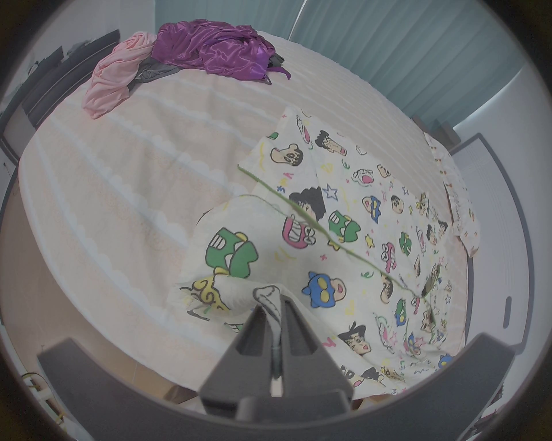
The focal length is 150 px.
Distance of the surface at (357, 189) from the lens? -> 22.2 centimeters
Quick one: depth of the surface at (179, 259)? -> 12.7 centimeters
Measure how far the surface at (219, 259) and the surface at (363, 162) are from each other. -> 29.0 centimeters
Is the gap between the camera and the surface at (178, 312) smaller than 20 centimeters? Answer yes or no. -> yes
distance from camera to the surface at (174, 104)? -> 18.2 centimeters
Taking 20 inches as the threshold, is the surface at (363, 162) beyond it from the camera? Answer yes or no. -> no
